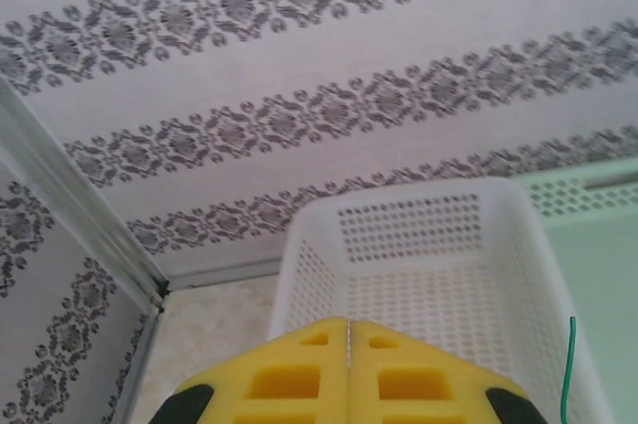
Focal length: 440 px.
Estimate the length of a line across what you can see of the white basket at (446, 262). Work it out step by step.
Real size ≈ 29.1 cm
Edge pixels: (290, 225), (567, 318)
Size in the image = √((567 - 290)² + (318 - 225)²) = 292 px
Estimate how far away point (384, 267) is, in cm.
54.6
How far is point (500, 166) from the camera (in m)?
0.535
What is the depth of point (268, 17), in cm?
40.8
